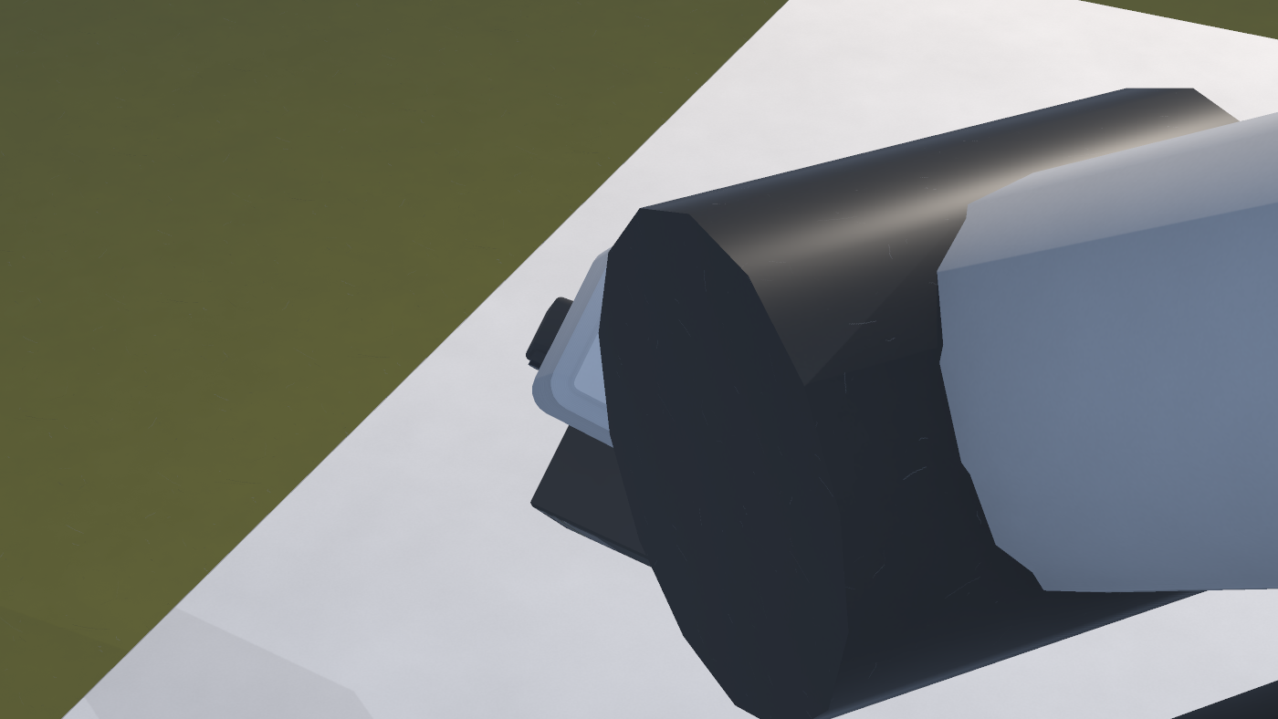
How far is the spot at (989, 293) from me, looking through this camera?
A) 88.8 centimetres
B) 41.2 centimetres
B) 41.2 centimetres
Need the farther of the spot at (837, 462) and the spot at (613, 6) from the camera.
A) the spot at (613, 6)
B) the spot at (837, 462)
A) the spot at (613, 6)
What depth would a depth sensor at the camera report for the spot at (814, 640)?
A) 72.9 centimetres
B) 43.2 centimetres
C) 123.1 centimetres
B) 43.2 centimetres
